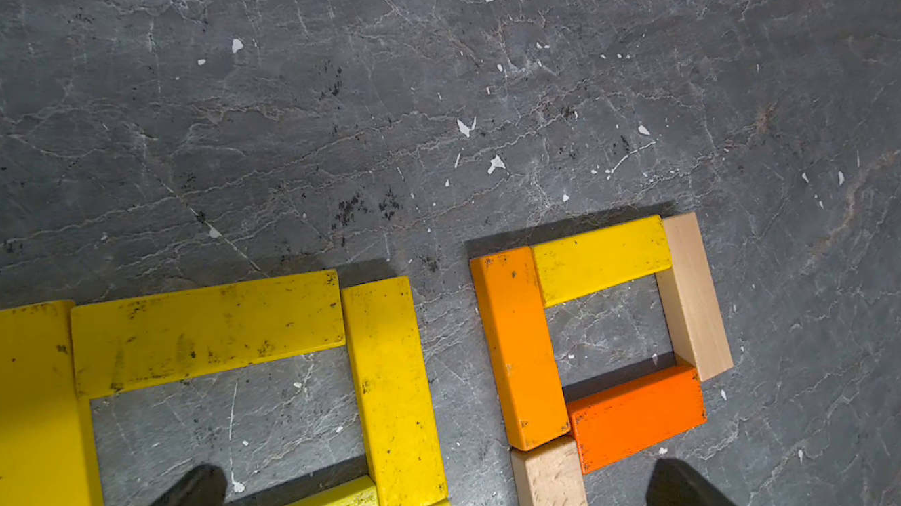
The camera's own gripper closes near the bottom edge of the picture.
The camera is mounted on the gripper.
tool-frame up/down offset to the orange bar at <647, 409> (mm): 94 down
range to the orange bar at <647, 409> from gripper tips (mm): 183
